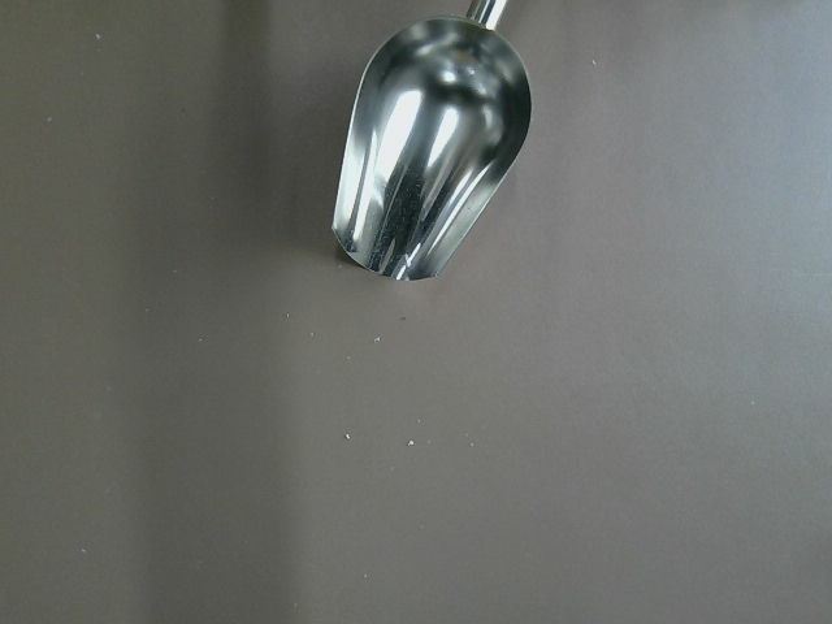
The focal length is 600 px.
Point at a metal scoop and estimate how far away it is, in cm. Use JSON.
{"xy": [443, 103], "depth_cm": 34.6}
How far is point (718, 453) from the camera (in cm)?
38.7
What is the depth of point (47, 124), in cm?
35.5
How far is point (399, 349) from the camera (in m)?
0.37
